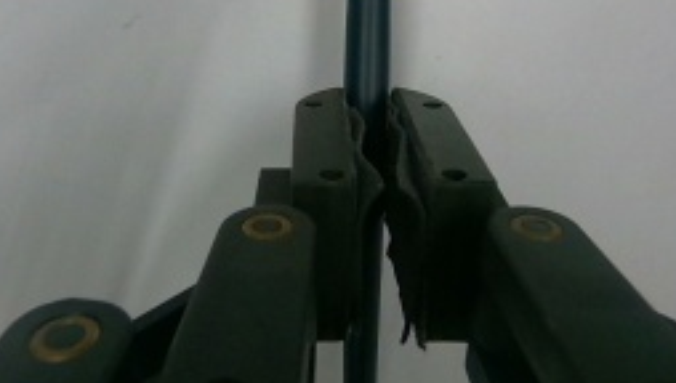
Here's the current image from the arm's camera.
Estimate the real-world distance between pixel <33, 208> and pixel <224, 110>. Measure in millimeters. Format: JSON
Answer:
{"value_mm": 44}
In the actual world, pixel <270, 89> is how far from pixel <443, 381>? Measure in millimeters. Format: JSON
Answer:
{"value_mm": 73}
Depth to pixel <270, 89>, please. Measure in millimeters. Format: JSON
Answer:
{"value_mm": 117}
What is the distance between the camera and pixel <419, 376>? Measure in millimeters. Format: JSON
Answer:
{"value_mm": 127}
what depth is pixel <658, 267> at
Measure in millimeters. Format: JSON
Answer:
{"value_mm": 128}
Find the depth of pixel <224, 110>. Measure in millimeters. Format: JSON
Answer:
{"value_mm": 117}
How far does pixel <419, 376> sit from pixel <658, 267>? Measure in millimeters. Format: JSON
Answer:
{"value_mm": 58}
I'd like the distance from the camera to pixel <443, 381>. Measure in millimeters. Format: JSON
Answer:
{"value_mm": 127}
